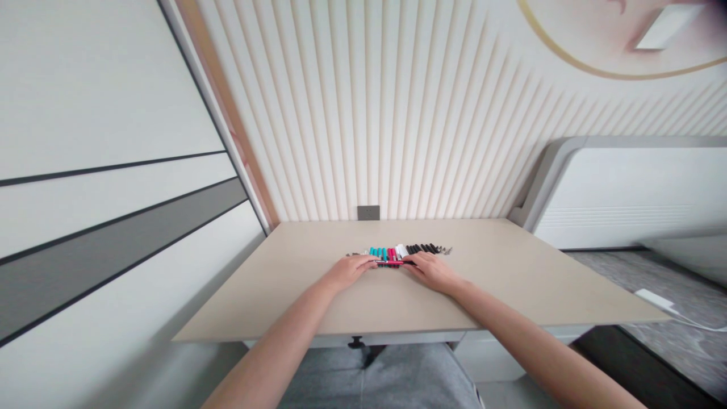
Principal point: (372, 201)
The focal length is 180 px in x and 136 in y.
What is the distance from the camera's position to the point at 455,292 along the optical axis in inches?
14.15

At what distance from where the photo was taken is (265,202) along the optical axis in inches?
26.41

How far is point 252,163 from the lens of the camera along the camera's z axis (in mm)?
577

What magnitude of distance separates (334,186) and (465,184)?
48.7cm

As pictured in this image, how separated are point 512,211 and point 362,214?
632 mm

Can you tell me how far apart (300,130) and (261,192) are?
1.051 feet

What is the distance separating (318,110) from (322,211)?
1.435ft

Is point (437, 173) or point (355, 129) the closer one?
point (355, 129)

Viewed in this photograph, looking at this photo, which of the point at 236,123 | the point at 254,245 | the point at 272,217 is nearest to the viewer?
the point at 236,123

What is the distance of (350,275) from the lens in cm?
38.6

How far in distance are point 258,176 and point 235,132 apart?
0.584 feet

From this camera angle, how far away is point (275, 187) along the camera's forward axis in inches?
25.04

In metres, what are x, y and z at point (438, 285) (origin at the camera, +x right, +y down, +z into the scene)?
(0.139, 0.235, 0.379)

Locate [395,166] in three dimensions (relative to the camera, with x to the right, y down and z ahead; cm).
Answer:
(7.9, -15.7, 61.3)

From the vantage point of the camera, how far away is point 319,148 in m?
0.561

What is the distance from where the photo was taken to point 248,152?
555 millimetres

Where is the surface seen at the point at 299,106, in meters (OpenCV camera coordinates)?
(-0.199, -0.341, 0.490)

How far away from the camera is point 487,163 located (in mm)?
630

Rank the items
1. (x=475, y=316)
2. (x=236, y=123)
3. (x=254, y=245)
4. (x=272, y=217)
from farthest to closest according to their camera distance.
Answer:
1. (x=272, y=217)
2. (x=254, y=245)
3. (x=236, y=123)
4. (x=475, y=316)

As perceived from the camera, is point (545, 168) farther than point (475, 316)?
Yes

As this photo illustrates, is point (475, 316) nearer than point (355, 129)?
Yes

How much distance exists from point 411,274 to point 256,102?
0.709 m

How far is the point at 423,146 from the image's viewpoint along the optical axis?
22.72 inches
